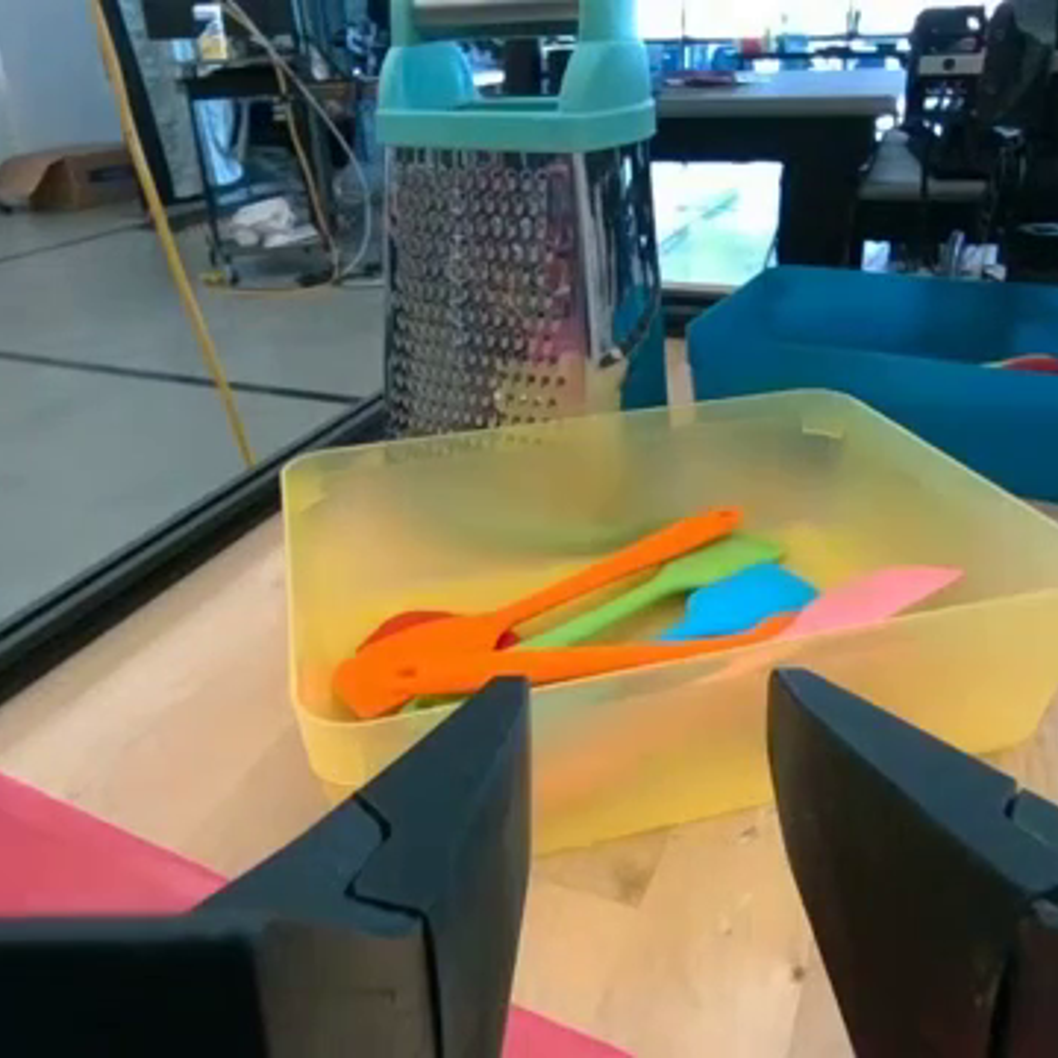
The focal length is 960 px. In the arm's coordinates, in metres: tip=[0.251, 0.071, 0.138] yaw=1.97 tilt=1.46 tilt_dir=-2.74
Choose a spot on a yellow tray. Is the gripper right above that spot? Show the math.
Yellow tray: at (983, 633)
Going straight down, the gripper lands: below the image
Error right in the image ≈ 0.114 m
Error up in the image ≈ 0.149 m
Image right, in the arm's axes = (cos(yaw), sin(yaw)) = (cos(1.97), sin(1.97)) = (-0.389, 0.921)
Image up, in the arm's axes = (-sin(yaw), cos(yaw)) = (-0.921, -0.389)
Move = error right · image right + error up · image up = 0.114 · (-0.389, 0.921) + 0.149 · (-0.921, -0.389) = (-0.182, 0.047) m
New position = tip + move = (0.251, 0.071) + (-0.182, 0.047) = (0.069, 0.118) m
Length of the move = √((-0.182)² + 0.047²) = 0.188 m
Lined up (within 0.02 m)? 0.188 ≥ 0.02, so no
